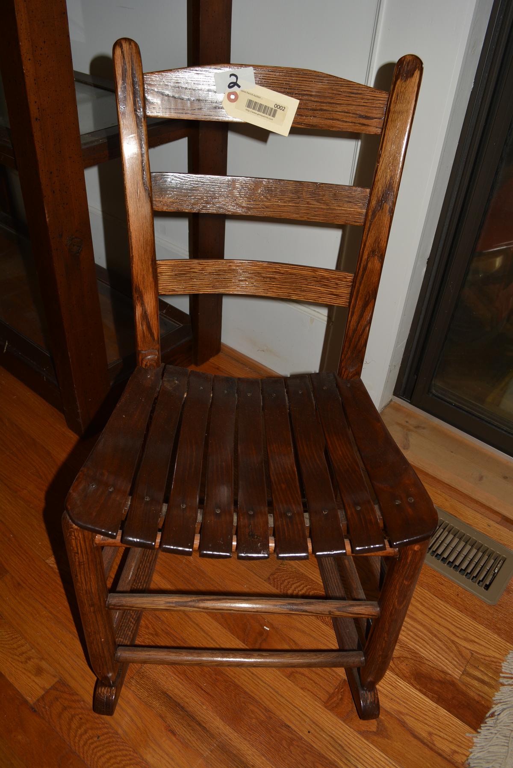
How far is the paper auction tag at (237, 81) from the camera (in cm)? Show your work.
Edge pixels: (214, 84), (254, 78)
Physical size ≈ 6.2 cm
Size in pixels = √((254 - 214)² + (84 - 78)²) = 40 px
Focal length ≈ 590 px
Depth = focal length · physical size / size in pixels = 590 · 6.2 / 40 = 91.5 cm
